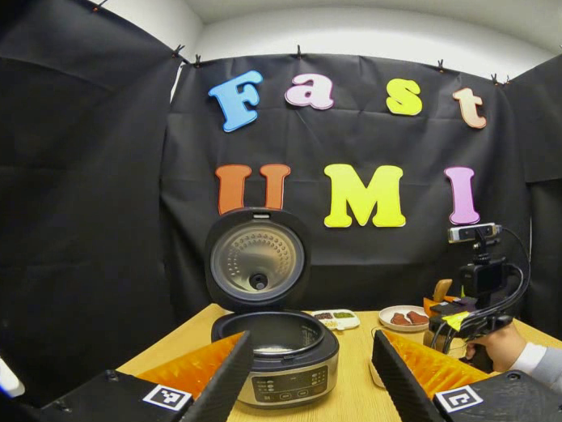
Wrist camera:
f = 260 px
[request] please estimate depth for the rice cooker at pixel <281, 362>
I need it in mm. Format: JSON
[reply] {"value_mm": 321}
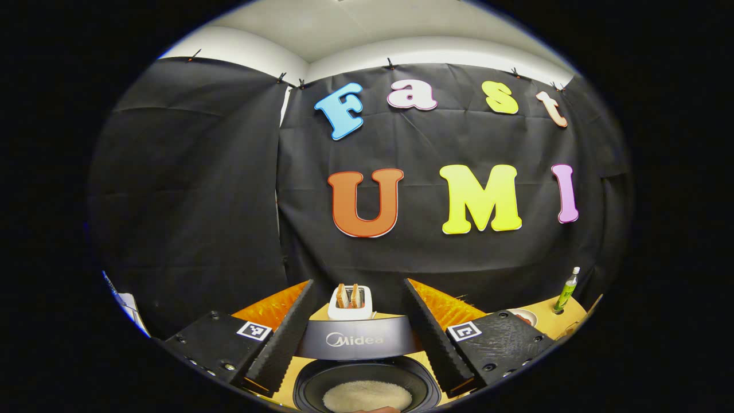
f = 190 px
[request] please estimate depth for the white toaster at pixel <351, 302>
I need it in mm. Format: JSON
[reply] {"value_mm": 455}
